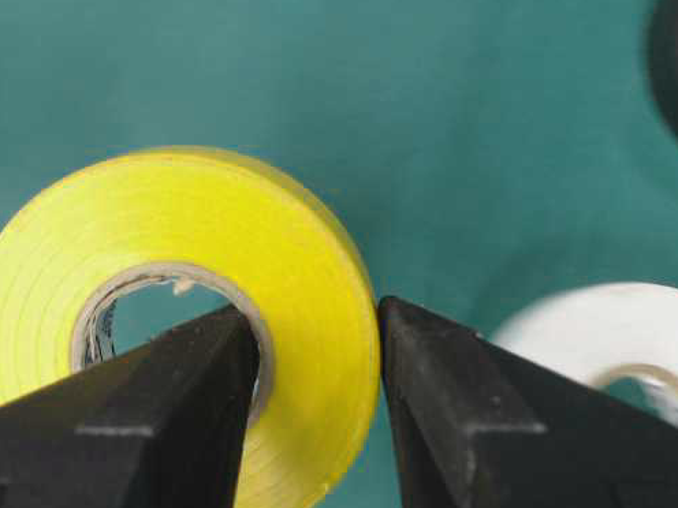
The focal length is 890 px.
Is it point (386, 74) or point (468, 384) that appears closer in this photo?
point (468, 384)

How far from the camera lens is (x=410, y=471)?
124 millimetres

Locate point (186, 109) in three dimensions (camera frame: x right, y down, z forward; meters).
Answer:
(-0.039, -0.036, 0.226)

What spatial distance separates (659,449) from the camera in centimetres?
8.2

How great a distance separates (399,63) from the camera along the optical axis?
23.1 centimetres

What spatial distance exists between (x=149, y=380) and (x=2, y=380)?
0.05 meters

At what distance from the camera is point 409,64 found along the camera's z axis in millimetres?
231

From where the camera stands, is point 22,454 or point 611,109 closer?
point 22,454

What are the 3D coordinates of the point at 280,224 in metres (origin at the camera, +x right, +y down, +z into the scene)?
(-0.009, -0.004, 0.136)

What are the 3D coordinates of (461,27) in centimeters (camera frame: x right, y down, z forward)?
(3.2, -5.8, 23.3)

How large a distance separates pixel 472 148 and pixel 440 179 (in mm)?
12

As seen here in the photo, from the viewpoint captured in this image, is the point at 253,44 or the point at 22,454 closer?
the point at 22,454

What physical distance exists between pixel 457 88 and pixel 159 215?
11.8cm

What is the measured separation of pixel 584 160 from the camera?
0.23 metres

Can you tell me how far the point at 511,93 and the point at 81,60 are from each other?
0.361 feet

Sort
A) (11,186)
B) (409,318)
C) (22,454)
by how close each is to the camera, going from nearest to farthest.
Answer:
(22,454)
(409,318)
(11,186)

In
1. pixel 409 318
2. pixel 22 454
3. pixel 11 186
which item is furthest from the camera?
pixel 11 186

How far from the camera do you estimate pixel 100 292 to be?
13.7 centimetres

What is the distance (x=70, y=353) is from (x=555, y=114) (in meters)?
0.15

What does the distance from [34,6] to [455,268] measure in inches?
4.94

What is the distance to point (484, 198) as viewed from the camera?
0.23 meters

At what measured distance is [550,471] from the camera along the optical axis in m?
0.08

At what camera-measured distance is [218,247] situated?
0.447 ft
